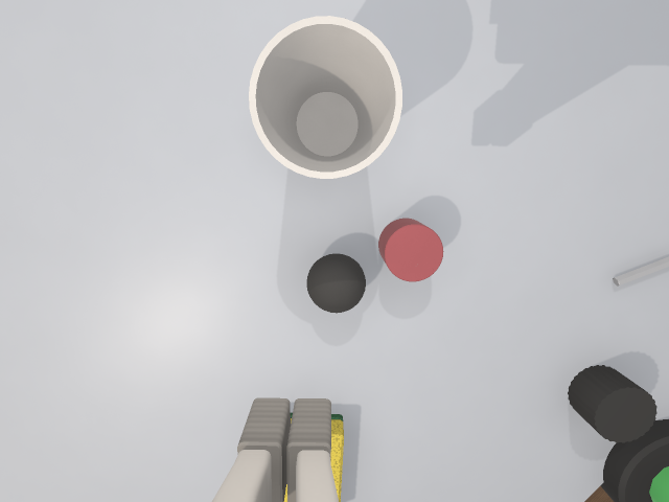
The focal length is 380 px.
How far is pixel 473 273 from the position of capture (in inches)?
11.01

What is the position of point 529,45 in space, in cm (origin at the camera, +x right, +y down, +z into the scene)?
(12.6, -13.3, 24.9)

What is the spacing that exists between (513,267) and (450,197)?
0.071m

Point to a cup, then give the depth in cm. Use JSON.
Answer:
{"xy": [325, 97], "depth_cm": 25.0}

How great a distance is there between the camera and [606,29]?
247mm

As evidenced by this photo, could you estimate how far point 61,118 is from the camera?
10.02 inches

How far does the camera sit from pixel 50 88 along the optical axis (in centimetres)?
25.1

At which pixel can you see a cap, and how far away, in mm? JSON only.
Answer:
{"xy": [612, 404], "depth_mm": 268}

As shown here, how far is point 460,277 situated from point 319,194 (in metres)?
0.119

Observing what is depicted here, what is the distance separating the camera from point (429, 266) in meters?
0.244

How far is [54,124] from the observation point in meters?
0.255

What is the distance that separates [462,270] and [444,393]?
0.326 feet

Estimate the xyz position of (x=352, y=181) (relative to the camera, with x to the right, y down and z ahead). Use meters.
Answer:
(0.013, -0.048, 0.265)

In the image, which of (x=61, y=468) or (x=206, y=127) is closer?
(x=206, y=127)

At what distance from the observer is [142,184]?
0.264 m

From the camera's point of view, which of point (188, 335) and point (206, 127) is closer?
point (206, 127)

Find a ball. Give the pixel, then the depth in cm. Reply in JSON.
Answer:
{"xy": [336, 282], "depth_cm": 23.9}

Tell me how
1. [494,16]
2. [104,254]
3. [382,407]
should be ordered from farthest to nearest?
[382,407]
[104,254]
[494,16]

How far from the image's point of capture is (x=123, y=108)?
0.832 feet

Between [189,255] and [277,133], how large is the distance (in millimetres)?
126

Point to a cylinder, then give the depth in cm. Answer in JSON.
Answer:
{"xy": [411, 249], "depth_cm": 24.2}
